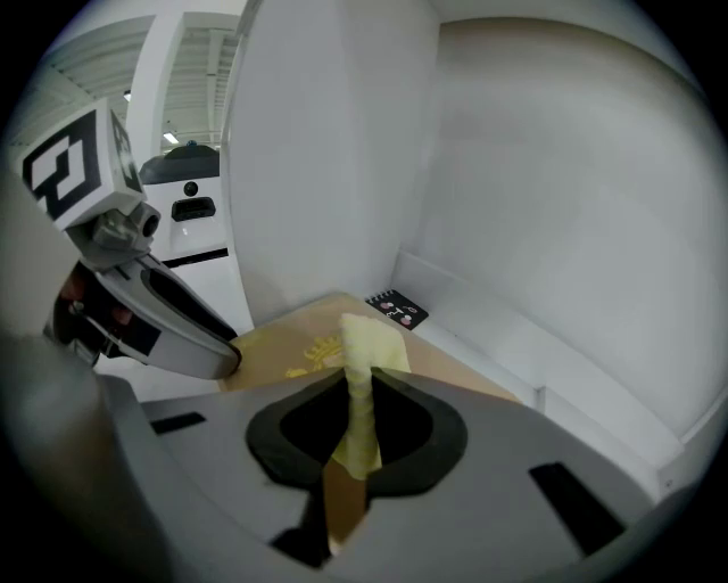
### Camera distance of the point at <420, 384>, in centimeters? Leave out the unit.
7.8

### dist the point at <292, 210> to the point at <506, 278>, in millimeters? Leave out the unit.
266

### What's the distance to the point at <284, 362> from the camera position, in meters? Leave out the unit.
0.116

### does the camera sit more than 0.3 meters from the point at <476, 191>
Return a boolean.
false

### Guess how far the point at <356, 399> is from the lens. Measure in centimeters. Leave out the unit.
8.9

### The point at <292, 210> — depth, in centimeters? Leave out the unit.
13.0

